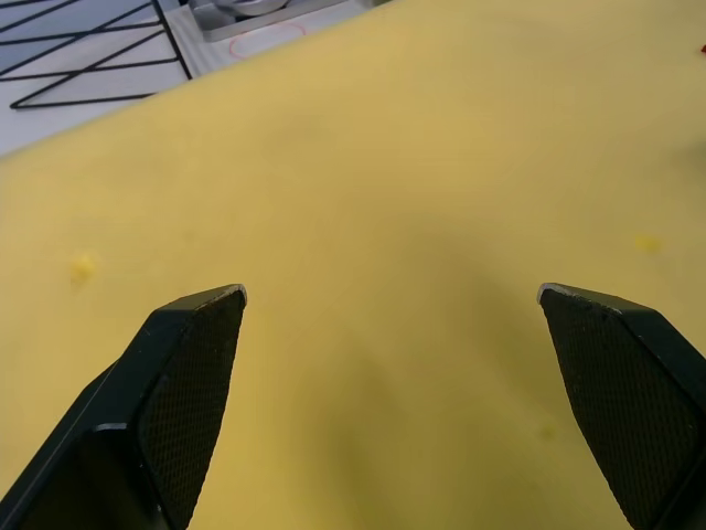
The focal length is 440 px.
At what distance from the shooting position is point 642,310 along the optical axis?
74mm

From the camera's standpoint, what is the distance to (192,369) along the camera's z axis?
0.229 ft

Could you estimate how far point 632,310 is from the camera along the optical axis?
0.074 metres

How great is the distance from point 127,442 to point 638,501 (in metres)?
0.077

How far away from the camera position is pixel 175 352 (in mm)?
65

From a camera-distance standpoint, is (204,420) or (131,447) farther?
(204,420)

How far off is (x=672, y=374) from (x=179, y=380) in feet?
0.239

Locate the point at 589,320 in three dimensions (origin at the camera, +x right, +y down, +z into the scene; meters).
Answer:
(0.046, 0.012, 0.081)

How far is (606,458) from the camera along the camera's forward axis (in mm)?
75

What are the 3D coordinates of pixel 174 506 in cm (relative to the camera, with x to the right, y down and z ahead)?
(-2.6, 3.7, 6.4)

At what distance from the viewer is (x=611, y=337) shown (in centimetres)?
7.4

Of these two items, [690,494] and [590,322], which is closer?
[690,494]

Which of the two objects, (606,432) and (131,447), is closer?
(131,447)

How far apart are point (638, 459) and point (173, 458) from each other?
0.238 feet

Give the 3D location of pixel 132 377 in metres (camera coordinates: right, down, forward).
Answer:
(-0.031, 0.017, 0.060)

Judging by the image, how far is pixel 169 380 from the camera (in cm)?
6.2

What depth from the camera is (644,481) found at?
0.066m

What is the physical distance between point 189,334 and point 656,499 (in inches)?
3.02

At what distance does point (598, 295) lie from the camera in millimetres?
86
